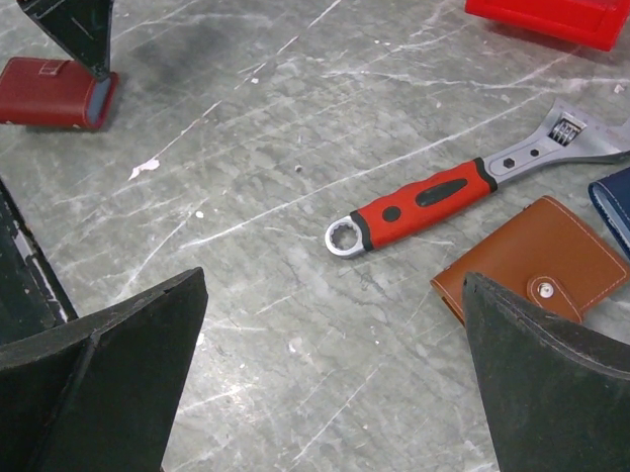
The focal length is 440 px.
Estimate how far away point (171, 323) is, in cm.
12.1
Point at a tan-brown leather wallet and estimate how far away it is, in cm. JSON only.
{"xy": [543, 255], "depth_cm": 29.1}
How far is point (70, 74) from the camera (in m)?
0.430
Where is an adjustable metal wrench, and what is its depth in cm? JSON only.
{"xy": [573, 138], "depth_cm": 32.5}
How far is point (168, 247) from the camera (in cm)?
37.7
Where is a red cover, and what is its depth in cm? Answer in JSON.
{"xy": [43, 90], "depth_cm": 43.0}
